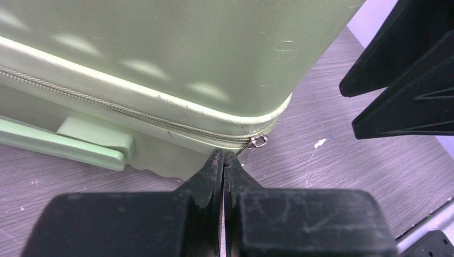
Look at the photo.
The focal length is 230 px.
If the luggage located at (145, 83)'s image x-coordinate (increasing rightward) were mistakenly reported using the zip located at (227, 141)'s, would the value be too large or too small?
too large
Camera's view: is rightward or leftward the way to push the luggage located at (145, 83) so it ends up touching the zip located at (227, 141)?
rightward
If you read the image row by row starting at the bottom edge, which of the zip located at (227, 141) or the luggage located at (145, 83) comes up first?
the zip
